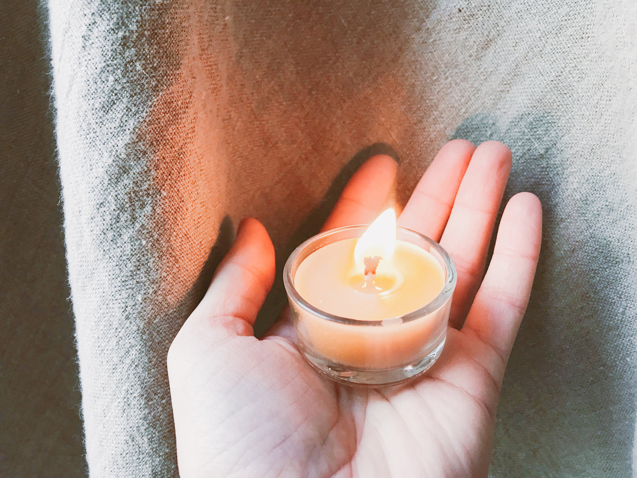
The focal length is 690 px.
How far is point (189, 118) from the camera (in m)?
0.199
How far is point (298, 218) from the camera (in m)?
0.261
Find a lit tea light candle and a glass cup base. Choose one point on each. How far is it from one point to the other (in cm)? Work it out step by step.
Lit tea light candle: pixel (370, 300), depth ≈ 20.4 cm
Glass cup base: pixel (373, 375), depth ≈ 20.3 cm
Gap in the image plane ≈ 2.2 cm
Depth gap = 20.4 - 20.3 = 0.1 cm
Total distance = √(gap in the image plane² + depth gap²) = √(2.2² + 0.1²) = 2.2 cm
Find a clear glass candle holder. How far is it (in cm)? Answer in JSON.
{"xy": [371, 336], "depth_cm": 19.1}
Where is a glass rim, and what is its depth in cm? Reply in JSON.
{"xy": [368, 323], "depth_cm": 18.8}
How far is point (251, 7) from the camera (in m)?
0.216
